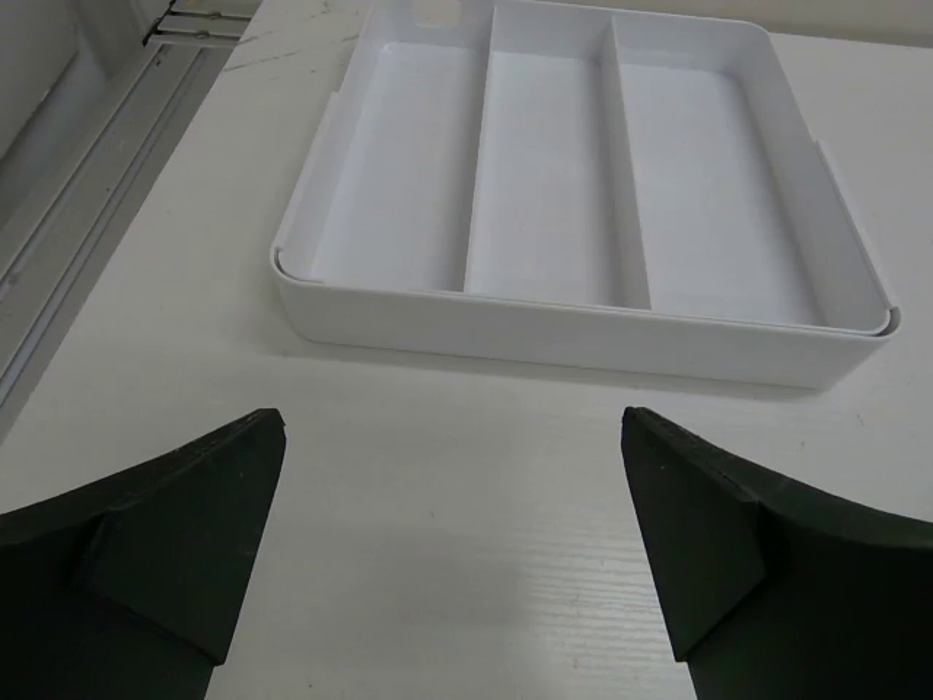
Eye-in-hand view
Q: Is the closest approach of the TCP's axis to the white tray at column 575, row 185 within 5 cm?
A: no
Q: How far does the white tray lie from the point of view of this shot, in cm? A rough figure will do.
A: 33 cm
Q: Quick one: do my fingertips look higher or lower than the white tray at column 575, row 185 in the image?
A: lower
